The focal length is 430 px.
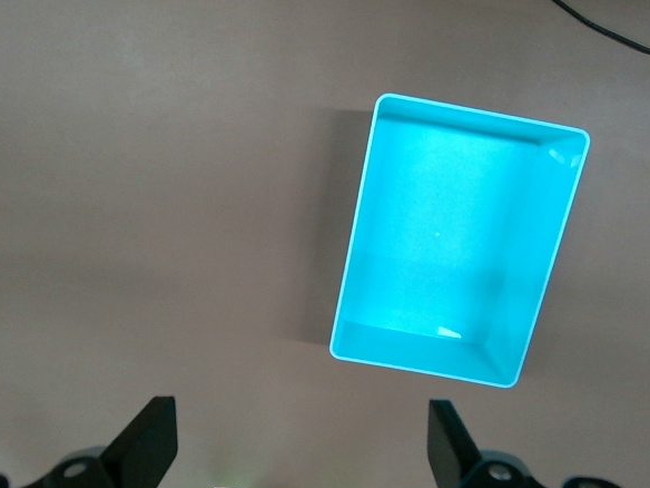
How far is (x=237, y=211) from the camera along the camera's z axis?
23.90 inches

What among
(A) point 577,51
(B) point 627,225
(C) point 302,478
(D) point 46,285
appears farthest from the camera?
(C) point 302,478

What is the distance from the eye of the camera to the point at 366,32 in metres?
0.549

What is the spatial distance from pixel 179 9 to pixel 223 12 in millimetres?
56

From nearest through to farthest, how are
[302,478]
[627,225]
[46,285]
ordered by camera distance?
[627,225] → [46,285] → [302,478]

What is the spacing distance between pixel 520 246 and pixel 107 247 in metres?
0.580

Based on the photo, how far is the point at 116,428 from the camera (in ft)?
2.282

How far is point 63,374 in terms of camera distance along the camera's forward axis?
0.679m

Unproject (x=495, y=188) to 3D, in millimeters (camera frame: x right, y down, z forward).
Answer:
(231, -74, 578)

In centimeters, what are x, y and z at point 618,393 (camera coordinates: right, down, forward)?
(44.5, 22.7, 63.3)

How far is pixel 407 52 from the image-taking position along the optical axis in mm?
551

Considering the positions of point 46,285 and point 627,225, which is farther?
point 46,285

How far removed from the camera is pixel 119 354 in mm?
666

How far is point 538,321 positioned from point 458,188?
232mm

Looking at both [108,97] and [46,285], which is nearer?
[108,97]

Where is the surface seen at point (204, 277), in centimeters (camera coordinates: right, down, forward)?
(-17.6, 5.0, 63.1)

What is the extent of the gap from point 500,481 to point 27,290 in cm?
73.8

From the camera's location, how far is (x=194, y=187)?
60.4 cm

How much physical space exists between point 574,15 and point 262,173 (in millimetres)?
443

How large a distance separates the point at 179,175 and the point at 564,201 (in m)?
0.492

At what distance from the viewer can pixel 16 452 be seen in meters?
0.716

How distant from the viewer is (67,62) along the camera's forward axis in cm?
57.7
